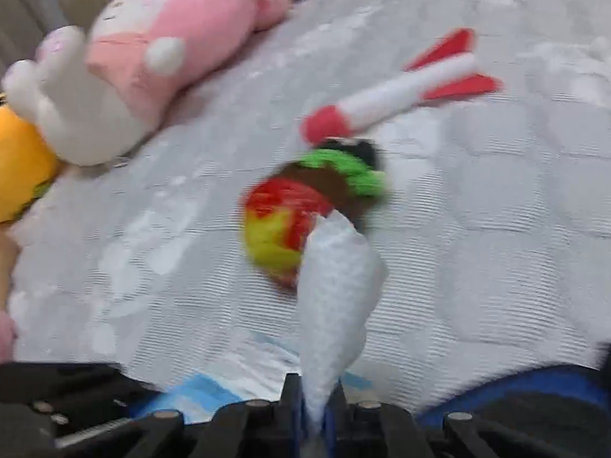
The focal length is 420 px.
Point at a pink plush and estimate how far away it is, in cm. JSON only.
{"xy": [185, 19], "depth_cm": 47.6}
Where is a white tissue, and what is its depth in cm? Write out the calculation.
Position in the image: (341, 272)
Opposite edges: (298, 314), (365, 332)
Size in pixels = sqrt((365 - 298)**2 + (332 - 314)**2) = 69 px
Real size ~ 1.9 cm
Depth = focal length * real size / size in pixels = 420 * 1.9 / 69 = 11.6 cm
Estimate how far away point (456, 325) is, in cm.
21.8
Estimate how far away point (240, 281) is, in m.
0.303
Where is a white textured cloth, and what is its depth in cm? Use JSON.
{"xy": [572, 209], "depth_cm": 22.3}
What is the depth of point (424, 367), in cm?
21.3
